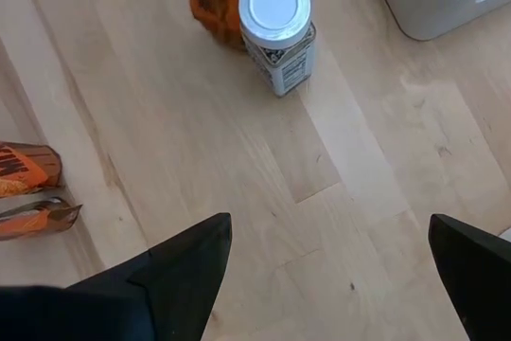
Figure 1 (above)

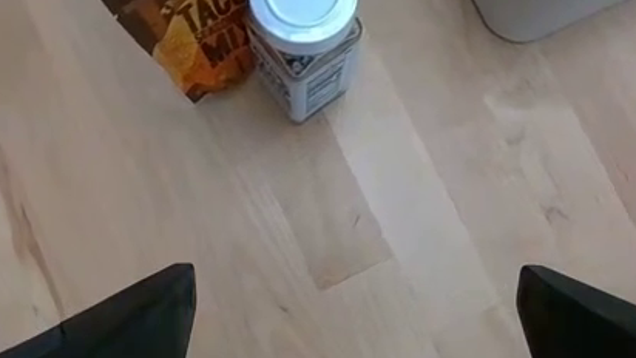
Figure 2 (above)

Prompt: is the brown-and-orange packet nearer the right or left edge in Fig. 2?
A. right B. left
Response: B.

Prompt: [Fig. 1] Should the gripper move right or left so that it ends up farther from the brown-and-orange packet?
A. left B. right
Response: B.

